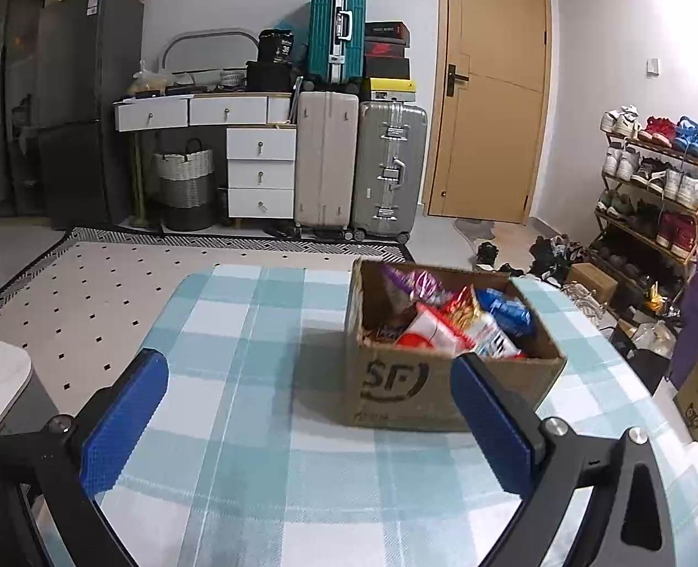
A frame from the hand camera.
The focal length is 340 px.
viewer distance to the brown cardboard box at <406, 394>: 0.3 meters
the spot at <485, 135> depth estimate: 2.1 meters
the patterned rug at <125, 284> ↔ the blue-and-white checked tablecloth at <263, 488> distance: 1.3 meters
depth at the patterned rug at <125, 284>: 1.2 meters
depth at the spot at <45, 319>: 0.9 meters
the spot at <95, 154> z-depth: 1.4 meters
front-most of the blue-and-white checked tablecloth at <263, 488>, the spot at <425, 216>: The blue-and-white checked tablecloth at <263, 488>
